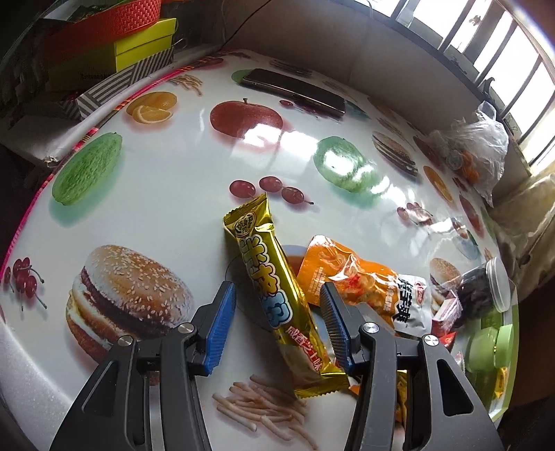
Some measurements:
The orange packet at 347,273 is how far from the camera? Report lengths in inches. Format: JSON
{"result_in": 5.6}

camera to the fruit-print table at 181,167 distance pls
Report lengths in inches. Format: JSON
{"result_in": 6.3}

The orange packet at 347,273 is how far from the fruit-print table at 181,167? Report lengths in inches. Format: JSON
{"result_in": 6.1}

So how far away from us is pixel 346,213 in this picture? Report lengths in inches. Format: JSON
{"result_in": 7.3}

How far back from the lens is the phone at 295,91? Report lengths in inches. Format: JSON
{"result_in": 10.5}

